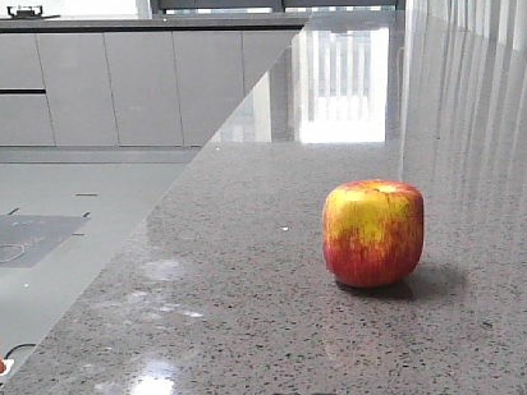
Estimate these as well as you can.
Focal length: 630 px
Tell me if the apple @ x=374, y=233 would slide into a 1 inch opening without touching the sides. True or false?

false

